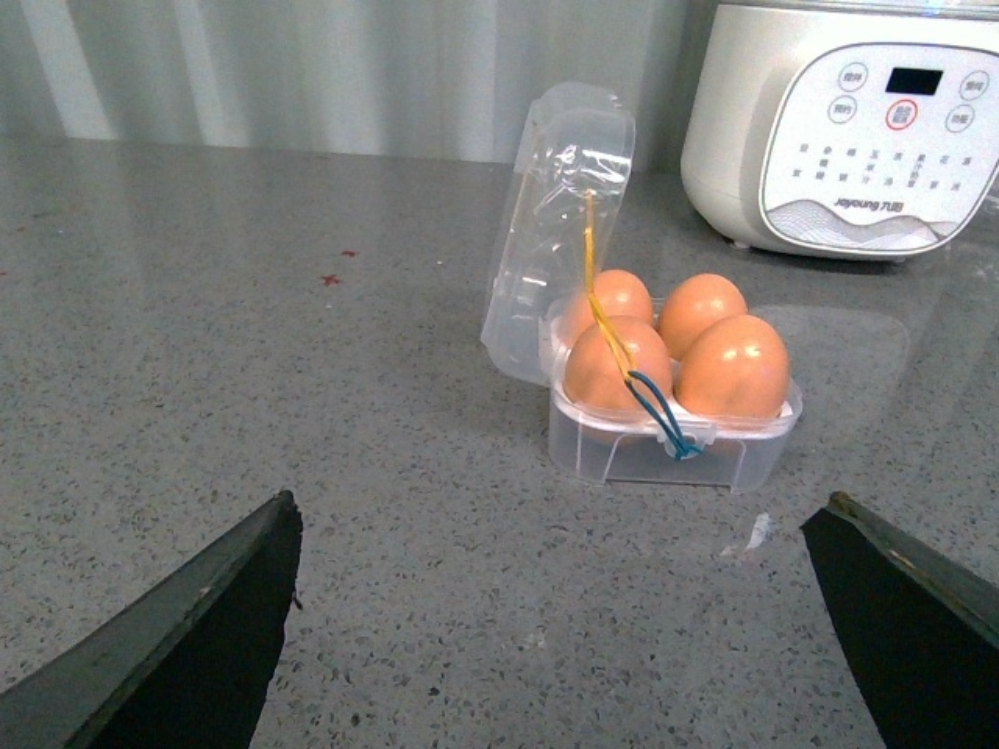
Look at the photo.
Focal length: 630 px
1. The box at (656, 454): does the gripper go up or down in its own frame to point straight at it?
down
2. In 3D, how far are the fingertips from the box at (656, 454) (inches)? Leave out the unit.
5.9
